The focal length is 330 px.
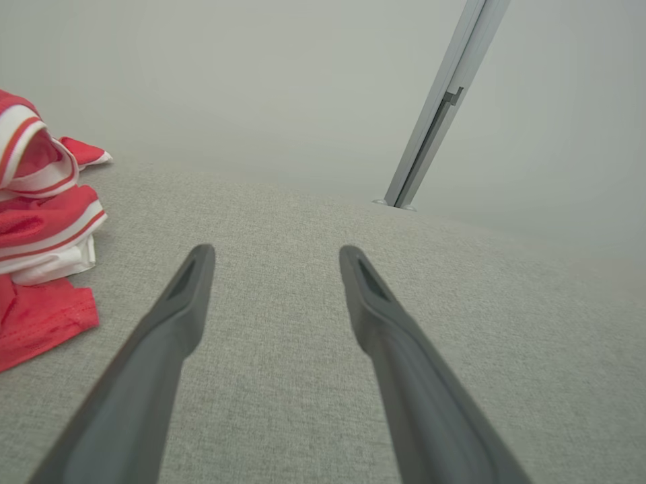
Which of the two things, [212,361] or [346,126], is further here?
[346,126]

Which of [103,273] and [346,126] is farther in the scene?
[346,126]

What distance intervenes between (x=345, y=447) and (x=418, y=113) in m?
0.63

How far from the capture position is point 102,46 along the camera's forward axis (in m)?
0.56

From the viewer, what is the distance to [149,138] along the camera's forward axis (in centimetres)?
66.8

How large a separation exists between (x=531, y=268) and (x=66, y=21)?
85.0cm

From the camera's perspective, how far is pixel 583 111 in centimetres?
66.3

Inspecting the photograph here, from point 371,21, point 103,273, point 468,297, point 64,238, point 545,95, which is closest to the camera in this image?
point 64,238

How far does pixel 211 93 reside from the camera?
2.043ft

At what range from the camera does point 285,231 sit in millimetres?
326

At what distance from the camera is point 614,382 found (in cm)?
27.5

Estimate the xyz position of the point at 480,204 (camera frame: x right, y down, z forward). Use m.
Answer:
(0.351, -0.085, 0.779)

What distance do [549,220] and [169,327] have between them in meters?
0.92

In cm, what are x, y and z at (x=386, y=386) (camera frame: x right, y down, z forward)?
(1.3, 3.1, 7.3)

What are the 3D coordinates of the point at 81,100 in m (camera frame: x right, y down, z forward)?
(-0.502, -0.296, 0.617)

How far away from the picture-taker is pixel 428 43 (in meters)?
0.59

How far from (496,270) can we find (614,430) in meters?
0.17

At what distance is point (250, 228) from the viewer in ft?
1.03

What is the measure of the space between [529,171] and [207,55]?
27.44 inches

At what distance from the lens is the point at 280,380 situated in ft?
0.65

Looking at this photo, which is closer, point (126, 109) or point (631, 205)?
point (126, 109)

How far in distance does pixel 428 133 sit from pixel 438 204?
0.541ft

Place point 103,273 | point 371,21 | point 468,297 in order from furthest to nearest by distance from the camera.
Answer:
1. point 371,21
2. point 468,297
3. point 103,273
